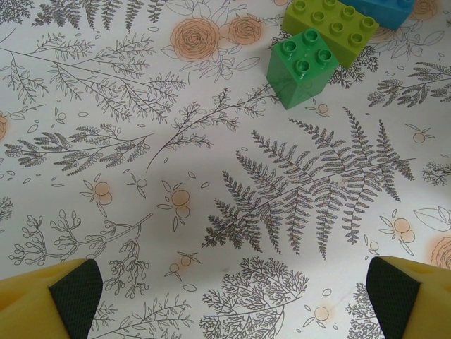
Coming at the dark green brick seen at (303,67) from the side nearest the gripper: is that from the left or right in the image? left
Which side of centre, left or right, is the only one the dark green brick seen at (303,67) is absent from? left
